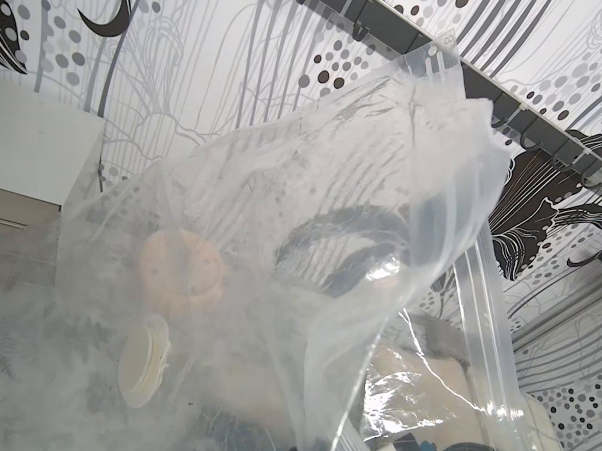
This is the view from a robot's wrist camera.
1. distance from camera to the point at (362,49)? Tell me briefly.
The depth of the point at (362,49) is 47.9 cm.
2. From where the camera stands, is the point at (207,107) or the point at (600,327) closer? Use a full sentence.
Comparing the point at (207,107) with the point at (600,327), the nearer to the camera is the point at (207,107).
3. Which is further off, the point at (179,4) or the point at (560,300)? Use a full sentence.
Of the point at (179,4) and the point at (560,300), the one with the larger depth is the point at (560,300).
